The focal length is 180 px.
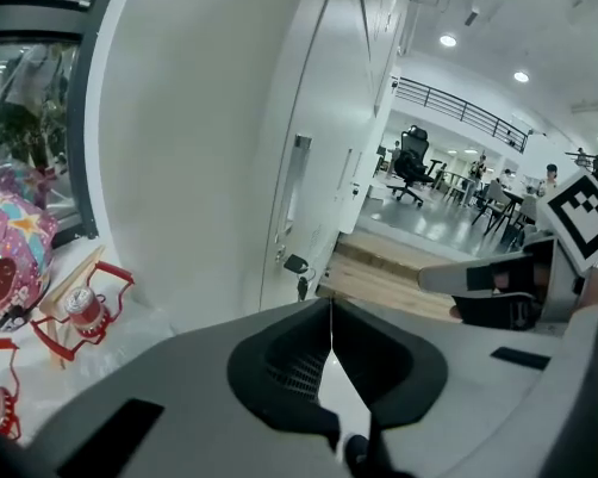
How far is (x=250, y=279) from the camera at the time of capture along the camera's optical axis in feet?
0.632

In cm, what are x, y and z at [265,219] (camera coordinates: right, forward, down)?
(-3.2, 16.8, -1.7)

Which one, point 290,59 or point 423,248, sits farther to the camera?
point 423,248

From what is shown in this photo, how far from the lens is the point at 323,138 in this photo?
20.3 cm

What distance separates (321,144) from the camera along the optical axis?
205mm

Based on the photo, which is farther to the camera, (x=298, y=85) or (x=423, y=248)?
(x=423, y=248)

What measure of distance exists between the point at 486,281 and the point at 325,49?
0.242 m

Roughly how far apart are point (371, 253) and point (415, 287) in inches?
16.00

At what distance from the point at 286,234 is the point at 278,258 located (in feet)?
0.109

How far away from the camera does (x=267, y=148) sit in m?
0.121

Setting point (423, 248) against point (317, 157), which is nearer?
point (317, 157)

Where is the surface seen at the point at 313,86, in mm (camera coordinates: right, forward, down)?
(8, 125, -133)

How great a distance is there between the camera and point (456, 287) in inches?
4.56

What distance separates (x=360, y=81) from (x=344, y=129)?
0.320 ft

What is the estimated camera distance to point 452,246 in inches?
54.56

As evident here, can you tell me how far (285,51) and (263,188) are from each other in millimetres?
101

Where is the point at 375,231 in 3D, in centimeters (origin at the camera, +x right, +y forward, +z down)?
(68.8, 152.2, -5.4)

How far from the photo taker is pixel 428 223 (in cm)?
177.8

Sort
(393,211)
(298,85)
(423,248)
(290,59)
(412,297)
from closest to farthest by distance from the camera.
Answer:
(290,59)
(298,85)
(412,297)
(423,248)
(393,211)

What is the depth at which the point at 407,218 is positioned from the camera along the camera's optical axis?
176.1cm

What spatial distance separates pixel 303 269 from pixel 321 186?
143 millimetres

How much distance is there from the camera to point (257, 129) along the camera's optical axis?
4.09 inches

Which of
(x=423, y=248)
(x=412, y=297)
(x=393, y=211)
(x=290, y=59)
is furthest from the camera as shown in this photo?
(x=393, y=211)
